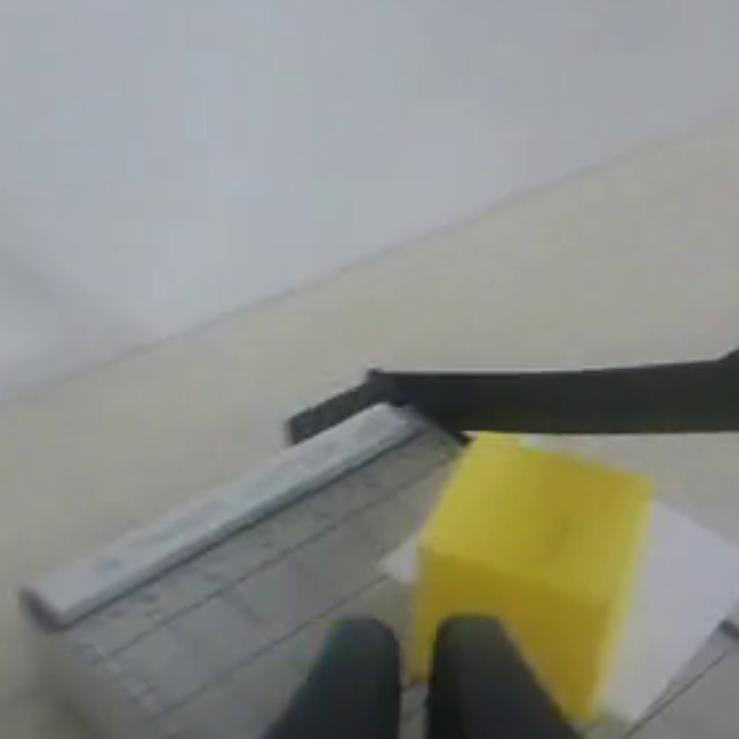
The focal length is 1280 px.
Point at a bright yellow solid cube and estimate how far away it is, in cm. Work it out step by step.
Position in the image: (531, 539)
Endpoints: (418, 544), (627, 600)
Apparent size = √((627 − 418)² + (600 − 544)²) = 216 px
Actual size ≈ 6.4 cm
Distance from the camera = focal length × actual size / apparent size = 1280 × 6.4 / 216 = 37.9 cm
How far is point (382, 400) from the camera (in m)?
0.532
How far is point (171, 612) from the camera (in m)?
0.436
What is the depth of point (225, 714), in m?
0.405
